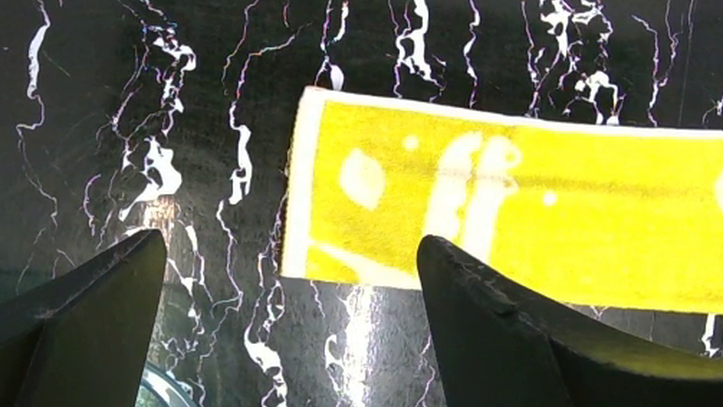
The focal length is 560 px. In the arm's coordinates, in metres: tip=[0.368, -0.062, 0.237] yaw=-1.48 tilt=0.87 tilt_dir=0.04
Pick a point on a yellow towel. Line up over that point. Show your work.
Yellow towel: pixel (598, 215)
Spot straight below the gripper: (272, 207)
Error right in the picture ≈ 0.222 m
Error up in the picture ≈ -0.002 m
Picture right, in the arm's axes = (cos(yaw), sin(yaw)) = (cos(-1.48), sin(-1.48)) = (0.091, -0.996)
Picture up, in the arm's axes = (-sin(yaw), cos(yaw)) = (0.996, 0.091)
Move = error right × picture right + error up × picture up = 0.222 × (0.091, -0.996) + (-0.002) × (0.996, 0.091) = (0.018, -0.221) m
Goal = tip + move = (0.368, -0.062) + (0.018, -0.221) = (0.386, -0.283) m
Length of the move = √(0.018² + (-0.221)²) = 0.222 m
Already lined up (within 0.02 m)? 0.222 ≥ 0.02, so no
